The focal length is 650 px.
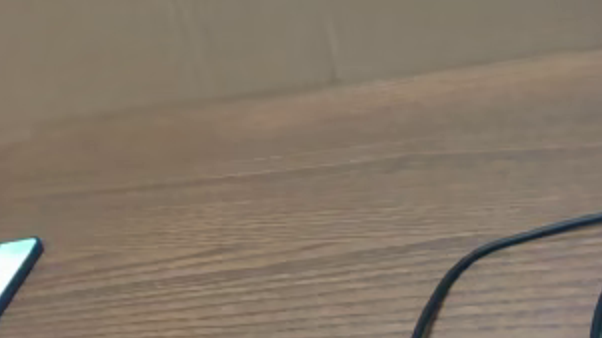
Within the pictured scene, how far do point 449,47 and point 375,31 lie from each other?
0.237ft

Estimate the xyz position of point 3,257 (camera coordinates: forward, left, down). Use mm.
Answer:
(508, 234, 69)

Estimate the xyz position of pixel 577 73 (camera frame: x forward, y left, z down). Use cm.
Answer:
(55.5, -23.5, -8.2)

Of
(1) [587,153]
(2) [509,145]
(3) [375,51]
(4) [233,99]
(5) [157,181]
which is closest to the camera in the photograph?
(1) [587,153]

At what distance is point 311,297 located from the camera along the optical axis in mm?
393

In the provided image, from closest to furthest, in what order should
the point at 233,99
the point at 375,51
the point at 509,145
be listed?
the point at 509,145 → the point at 375,51 → the point at 233,99

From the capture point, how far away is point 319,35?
642 mm

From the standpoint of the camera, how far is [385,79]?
2.116 ft

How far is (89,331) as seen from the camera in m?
0.417

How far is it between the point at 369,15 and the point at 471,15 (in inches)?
3.73

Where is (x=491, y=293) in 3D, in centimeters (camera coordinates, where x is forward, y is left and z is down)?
(36.0, -10.2, 6.6)

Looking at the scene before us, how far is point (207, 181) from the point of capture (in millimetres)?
551

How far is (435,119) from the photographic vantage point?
547 millimetres

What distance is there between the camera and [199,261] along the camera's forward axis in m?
0.454

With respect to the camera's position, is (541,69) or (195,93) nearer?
(541,69)

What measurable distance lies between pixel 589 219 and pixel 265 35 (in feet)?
1.232

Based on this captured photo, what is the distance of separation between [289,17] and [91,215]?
0.268m

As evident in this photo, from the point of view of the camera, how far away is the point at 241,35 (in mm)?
661

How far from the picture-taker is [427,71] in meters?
0.635

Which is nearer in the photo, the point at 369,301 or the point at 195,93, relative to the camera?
the point at 369,301

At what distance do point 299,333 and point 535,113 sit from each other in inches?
10.62
